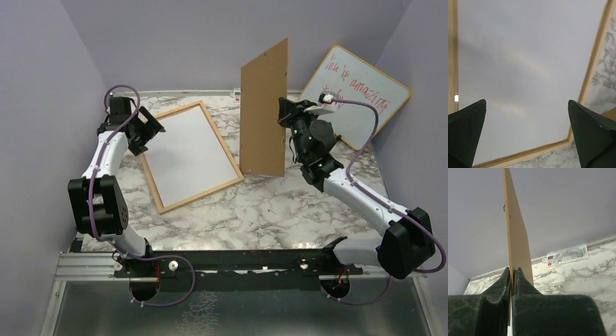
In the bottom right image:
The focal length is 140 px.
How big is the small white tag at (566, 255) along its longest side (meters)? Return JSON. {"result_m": 0.191}
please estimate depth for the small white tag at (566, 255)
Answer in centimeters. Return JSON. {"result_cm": 57.7}
